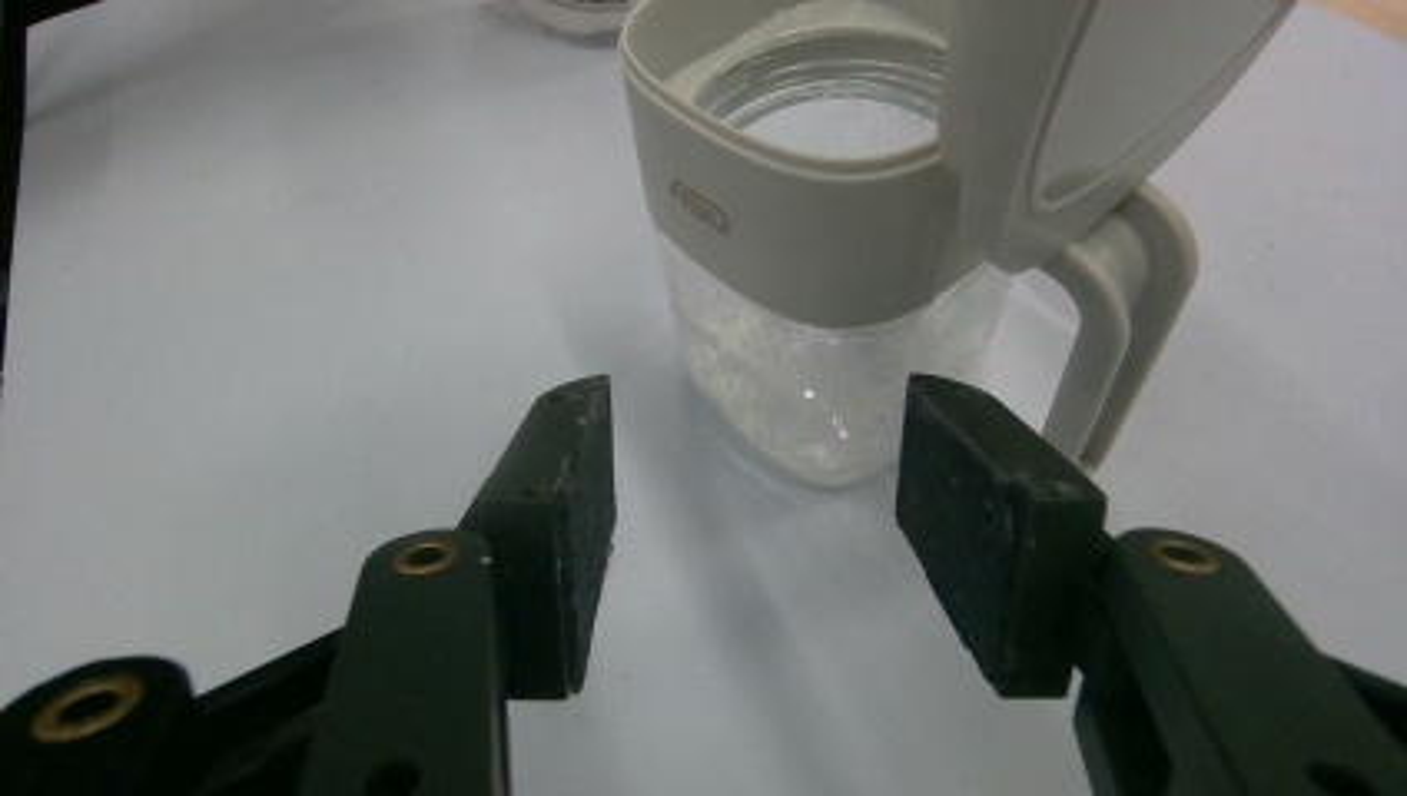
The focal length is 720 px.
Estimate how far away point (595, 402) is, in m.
0.097
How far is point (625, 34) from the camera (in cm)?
13.3
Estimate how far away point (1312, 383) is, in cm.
19.0
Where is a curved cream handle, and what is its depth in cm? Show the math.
Location: (1126, 270)
Edge pixels: (1052, 403), (1159, 190)
Apparent span = √((1159 − 1052)² + (403 − 190)²) = 238 px
Physical span ≈ 3.9 cm
Distance from the camera = focal length × physical span ÷ apparent span = 720 × 3.9 ÷ 238 = 11.8 cm
